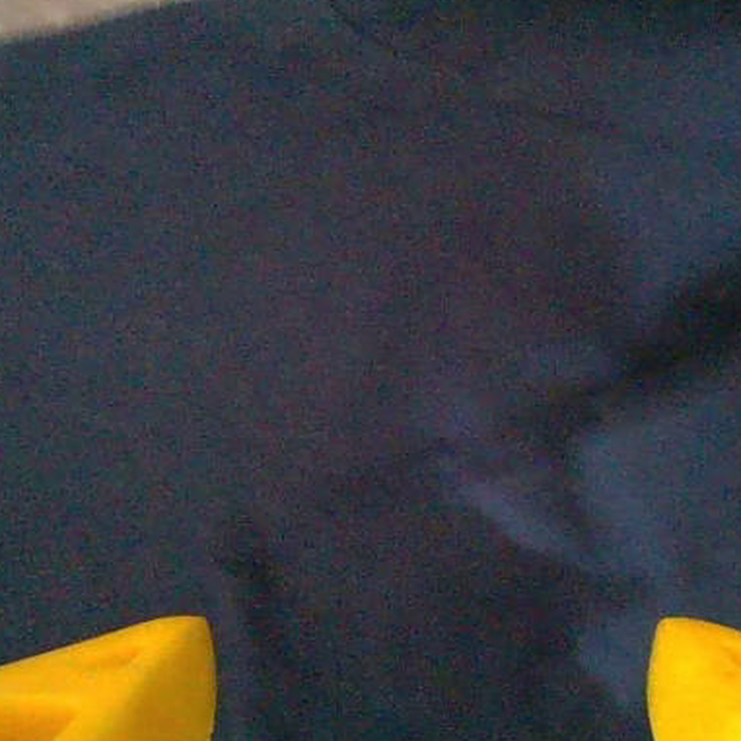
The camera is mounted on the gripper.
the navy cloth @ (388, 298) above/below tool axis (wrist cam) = up by 1.4 cm
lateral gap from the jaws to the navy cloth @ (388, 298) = left by 1.0 cm
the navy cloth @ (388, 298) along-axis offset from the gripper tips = 8.7 cm
